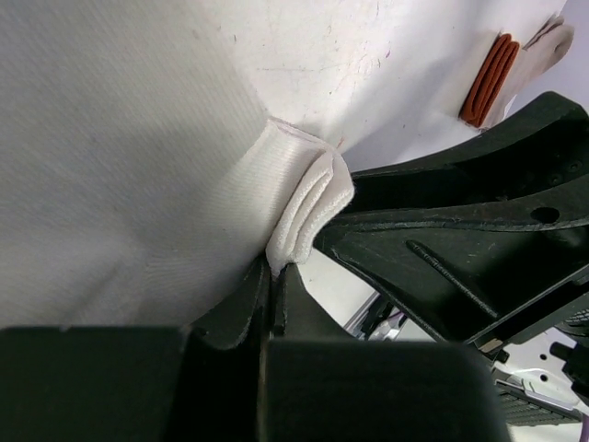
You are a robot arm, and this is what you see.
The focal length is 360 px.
> Could you work out the distance between the point at (185, 60) and the plain white sock at pixel (304, 197)?
1. 4.1 cm 2. 6.8 cm
2
> How far into the scene is the point at (560, 82), counting from the camera?
1. 12.3 cm 2. 25.4 cm 3. 52.4 cm
3
> Please compute the straight-line distance between the point at (507, 207) and the point at (132, 208).
1. 4.8 cm 2. 7.7 cm 3. 12.3 cm
3
> What's the distance between the point at (176, 29) and the point at (120, 64)?
1.4 cm.
> Find the depth of the point at (176, 29).
1. 7.3 cm 2. 11.5 cm
1
